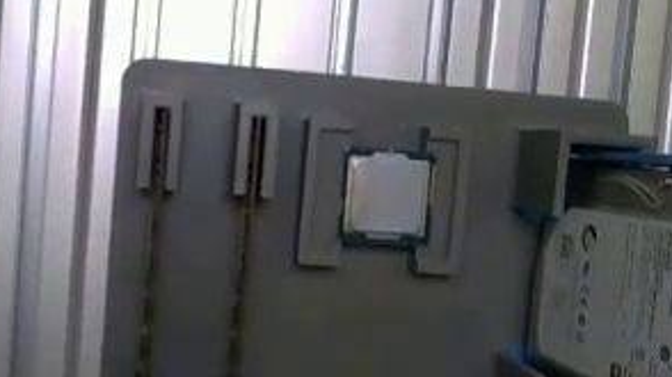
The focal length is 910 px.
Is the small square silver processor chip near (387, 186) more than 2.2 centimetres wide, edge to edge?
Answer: Yes
